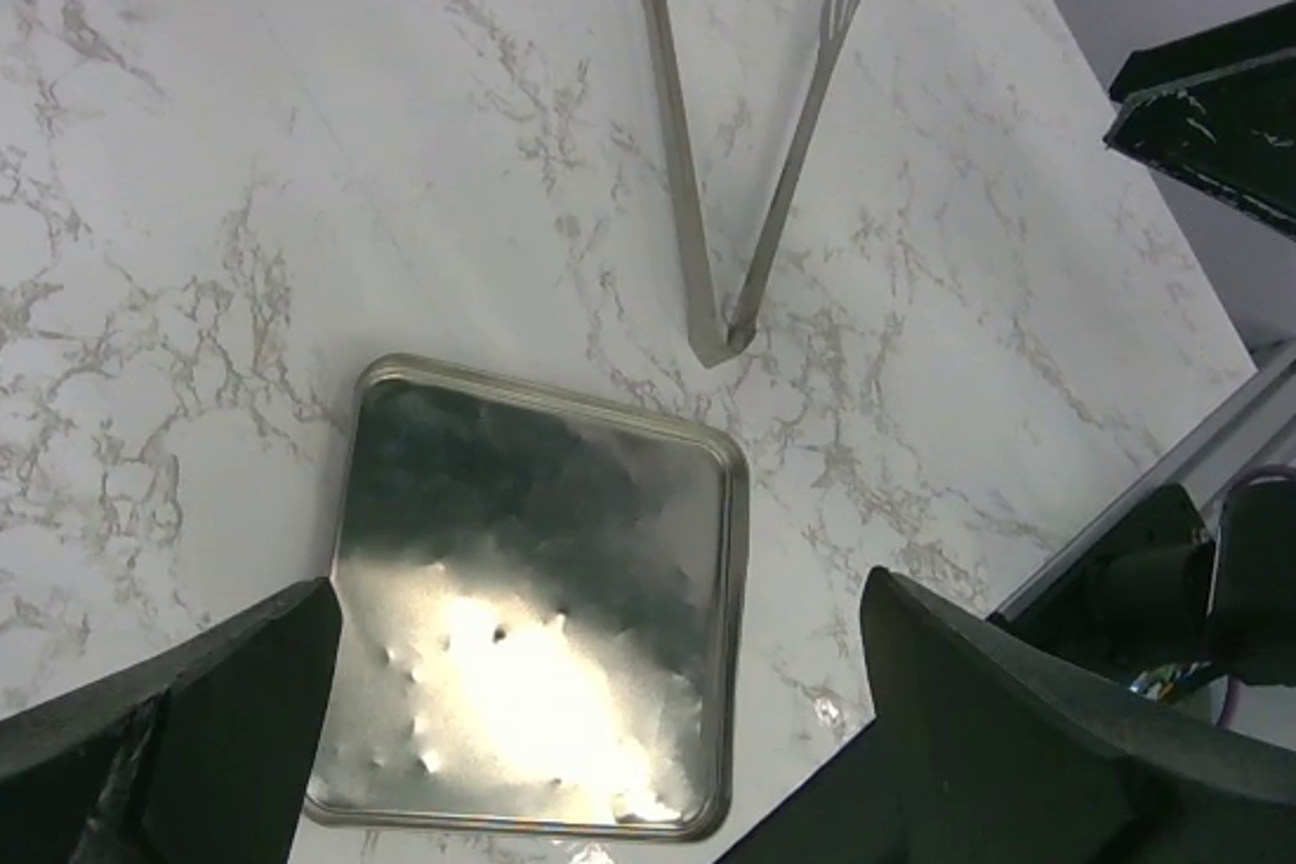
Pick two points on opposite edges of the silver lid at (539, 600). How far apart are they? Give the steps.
Real size ~ 18.8 cm
Edge pixels: (515, 832), (562, 392)
Apparent size = sqrt((562 - 515)**2 + (832 - 392)**2) = 443 px
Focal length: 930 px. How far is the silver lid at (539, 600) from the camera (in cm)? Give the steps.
Distance from the camera = focal length * real size / apparent size = 930 * 18.8 / 443 = 39.5 cm
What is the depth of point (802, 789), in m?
0.43
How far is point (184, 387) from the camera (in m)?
0.35
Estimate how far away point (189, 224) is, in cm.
36.8
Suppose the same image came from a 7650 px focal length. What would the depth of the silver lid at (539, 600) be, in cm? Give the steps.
Distance from the camera = focal length * real size / apparent size = 7650 * 18.8 / 443 = 324.7 cm
